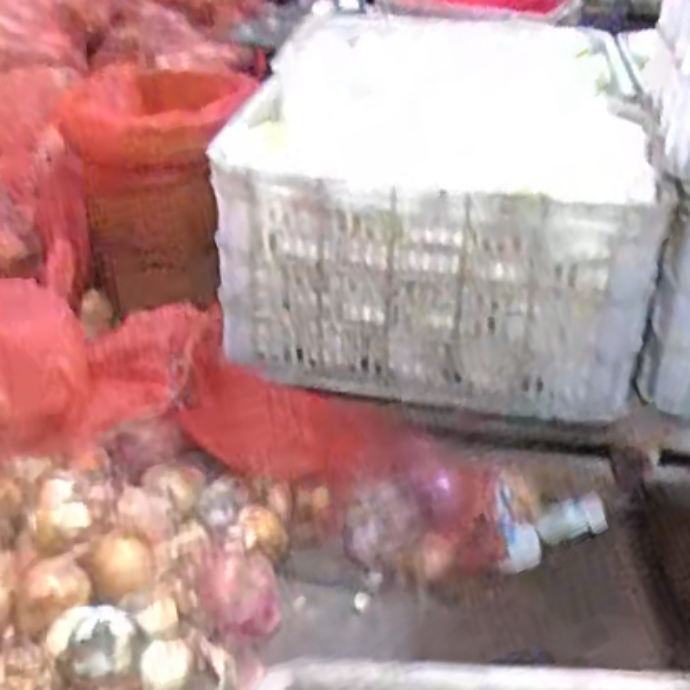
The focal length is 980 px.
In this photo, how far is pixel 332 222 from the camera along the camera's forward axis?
1089 mm

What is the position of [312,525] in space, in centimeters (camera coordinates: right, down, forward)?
(-3.8, 21.0, 114.5)

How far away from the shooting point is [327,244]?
1114mm

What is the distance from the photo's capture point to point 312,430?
3.984 feet

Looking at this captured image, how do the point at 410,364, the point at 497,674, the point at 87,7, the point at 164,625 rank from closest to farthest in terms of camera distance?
the point at 497,674 < the point at 164,625 < the point at 410,364 < the point at 87,7

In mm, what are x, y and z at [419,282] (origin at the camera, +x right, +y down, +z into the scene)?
(85, -72, 1113)

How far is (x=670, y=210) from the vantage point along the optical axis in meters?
1.07

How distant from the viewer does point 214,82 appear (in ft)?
6.65

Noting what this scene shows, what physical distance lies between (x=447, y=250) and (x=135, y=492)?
0.46 meters

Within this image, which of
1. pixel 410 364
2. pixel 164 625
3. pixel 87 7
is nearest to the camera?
pixel 164 625

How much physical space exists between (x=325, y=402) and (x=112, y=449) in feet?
0.88

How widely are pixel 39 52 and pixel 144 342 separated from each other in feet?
3.65

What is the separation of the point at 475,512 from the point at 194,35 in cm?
169.9

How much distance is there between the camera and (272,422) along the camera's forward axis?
1221mm

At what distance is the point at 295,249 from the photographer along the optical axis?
1.13 meters

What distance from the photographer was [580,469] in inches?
48.56

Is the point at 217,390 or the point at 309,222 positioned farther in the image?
the point at 217,390

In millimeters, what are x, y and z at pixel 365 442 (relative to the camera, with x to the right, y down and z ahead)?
(26, 120, 1206)

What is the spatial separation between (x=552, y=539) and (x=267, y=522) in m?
0.36

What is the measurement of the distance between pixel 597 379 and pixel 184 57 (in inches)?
56.25

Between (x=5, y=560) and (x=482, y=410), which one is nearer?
(x=5, y=560)

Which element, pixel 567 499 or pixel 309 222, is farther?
pixel 567 499

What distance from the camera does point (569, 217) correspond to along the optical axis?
1.03 meters
